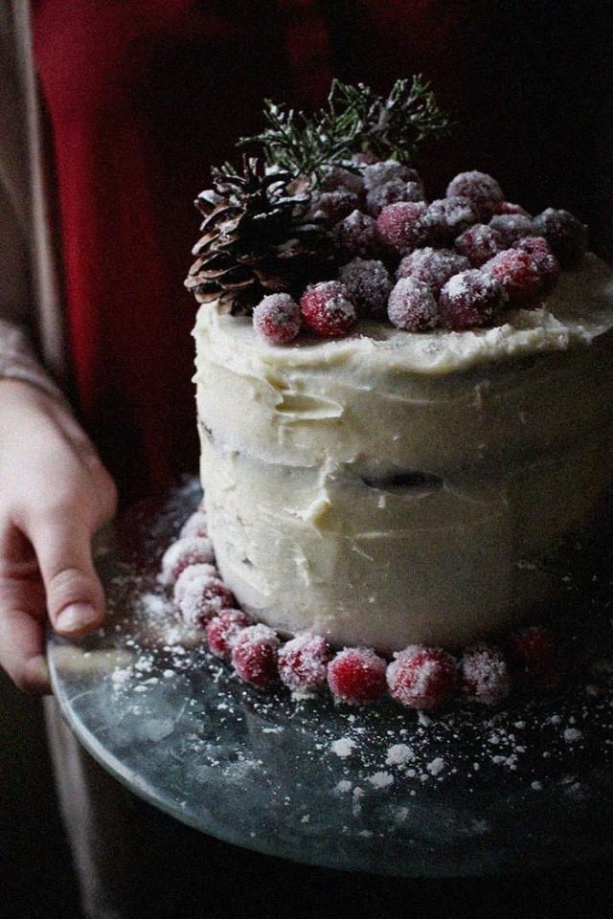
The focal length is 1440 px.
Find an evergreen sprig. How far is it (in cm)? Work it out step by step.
Pixel: (351, 128)
Edges: (239, 145), (444, 113)
Size in the image = sqrt((444 - 239)**2 + (145 - 113)**2) = 207 px
Physical size ~ 5.9 cm
Distance = focal length * physical size / size in the image = 1440 * 5.9 / 207 = 41.0 cm
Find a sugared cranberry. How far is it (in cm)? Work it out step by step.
Pixel: (421, 677)
Edges: (387, 678), (456, 676)
Size in the image = sqrt((456 - 387)**2 + (678 - 676)**2) = 69 px
Physical size ~ 1.8 cm
Distance = focal length * physical size / size in the image = 1440 * 1.8 / 69 = 37.6 cm
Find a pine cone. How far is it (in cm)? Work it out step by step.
Pixel: (256, 239)
Edges: (219, 302), (290, 176)
Size in the image = sqrt((290 - 219)**2 + (302 - 176)**2) = 145 px
Physical size ~ 3.8 cm
Distance = focal length * physical size / size in the image = 1440 * 3.8 / 145 = 37.7 cm
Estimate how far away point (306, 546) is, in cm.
38.2
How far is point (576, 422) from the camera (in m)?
0.372
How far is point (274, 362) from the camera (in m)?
0.364
